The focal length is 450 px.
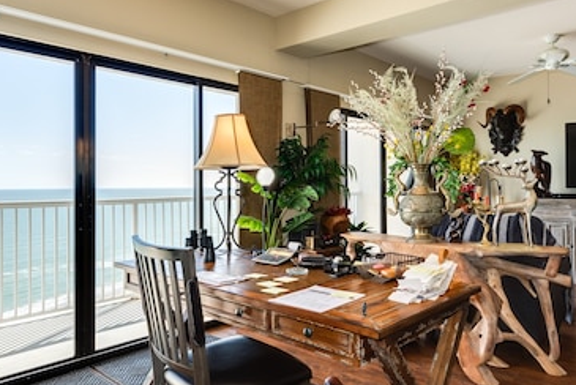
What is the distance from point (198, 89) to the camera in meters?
3.66

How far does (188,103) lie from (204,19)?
721 millimetres

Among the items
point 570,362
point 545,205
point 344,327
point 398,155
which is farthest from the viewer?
point 545,205

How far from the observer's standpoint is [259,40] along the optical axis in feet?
12.9

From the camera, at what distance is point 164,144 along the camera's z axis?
3912mm

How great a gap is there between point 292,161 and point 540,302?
2.17 metres

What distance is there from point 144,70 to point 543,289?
313cm

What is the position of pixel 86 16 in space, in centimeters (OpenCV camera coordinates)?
(-129, -112, 276)

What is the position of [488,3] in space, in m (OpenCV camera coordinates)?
(1.36, -1.29, 3.09)

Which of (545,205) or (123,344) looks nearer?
(123,344)

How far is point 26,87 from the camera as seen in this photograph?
3.08 m

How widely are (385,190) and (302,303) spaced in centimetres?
422

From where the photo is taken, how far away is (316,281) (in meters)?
1.96

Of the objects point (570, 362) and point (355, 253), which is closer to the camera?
point (355, 253)

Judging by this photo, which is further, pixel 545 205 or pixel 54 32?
pixel 545 205

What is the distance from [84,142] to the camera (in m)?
2.94

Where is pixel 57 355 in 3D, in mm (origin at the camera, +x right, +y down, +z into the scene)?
(-1630, 1146, 3122)

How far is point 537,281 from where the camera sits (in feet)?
9.76

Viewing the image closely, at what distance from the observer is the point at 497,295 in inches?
113

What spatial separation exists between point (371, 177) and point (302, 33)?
7.96ft

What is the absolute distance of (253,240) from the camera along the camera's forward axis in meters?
3.96

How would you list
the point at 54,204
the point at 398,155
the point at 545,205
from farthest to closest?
the point at 545,205, the point at 54,204, the point at 398,155

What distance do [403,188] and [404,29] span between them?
5.50ft
